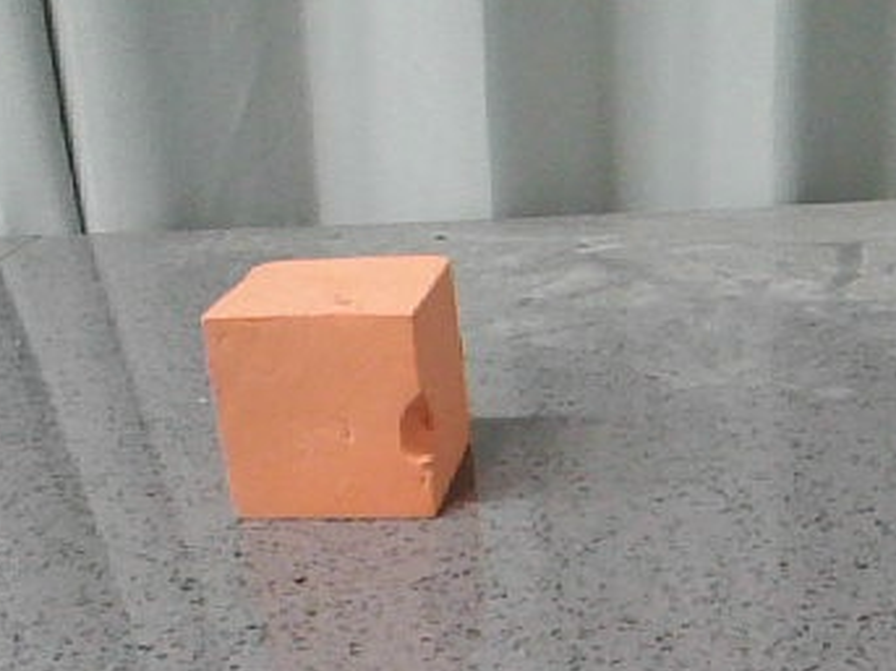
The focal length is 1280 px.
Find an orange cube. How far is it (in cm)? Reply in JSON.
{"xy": [333, 353], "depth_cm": 35.4}
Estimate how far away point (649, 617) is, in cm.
31.8
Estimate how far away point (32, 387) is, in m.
0.496
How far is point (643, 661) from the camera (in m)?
0.300
